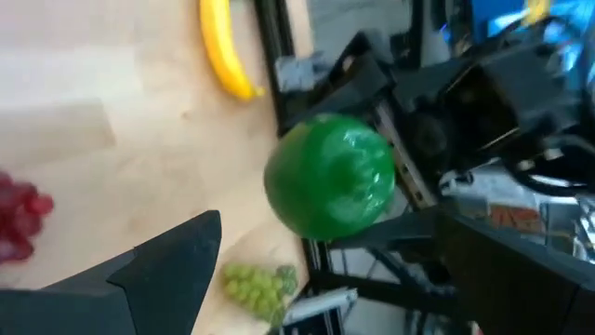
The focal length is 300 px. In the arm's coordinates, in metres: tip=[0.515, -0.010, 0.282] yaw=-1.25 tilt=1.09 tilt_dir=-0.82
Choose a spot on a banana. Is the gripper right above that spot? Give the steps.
Banana: pixel (221, 37)
Spot straight below the gripper: (38, 200)
Offset right in the image ~ 0.185 m
Offset up in the image ~ 0.202 m
Image right, in the arm's axes = (cos(yaw), sin(yaw)) = (cos(-1.25), sin(-1.25)) = (0.315, -0.949)
Image up, in the arm's axes = (-sin(yaw), cos(yaw)) = (0.949, 0.315)
Move = offset right * image right + offset up * image up = 0.185 * (0.315, -0.949) + 0.202 * (0.949, 0.315) = (0.250, -0.112) m
New position = tip + move = (0.515, -0.010) + (0.250, -0.112) = (0.765, -0.122) m
Distance to move = sqrt(0.250**2 + (-0.112)**2) = 0.274 m
Lined up (within 0.02 m)? 0.274 >= 0.02, so no
